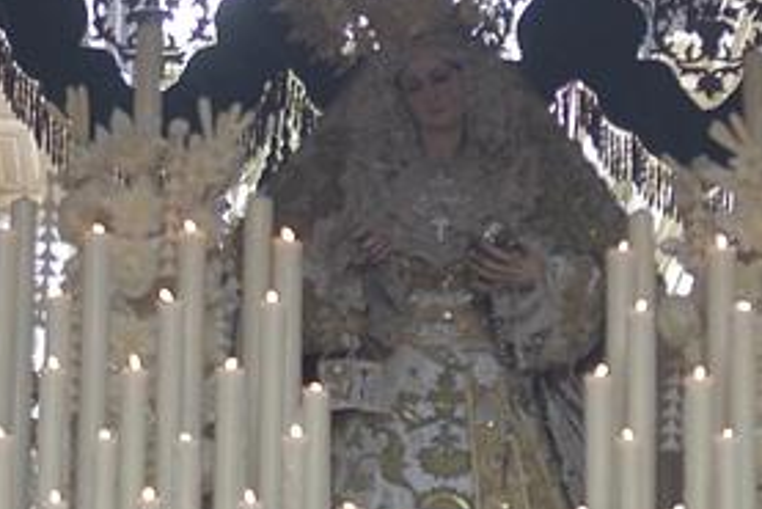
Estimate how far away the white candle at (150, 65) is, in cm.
968.8
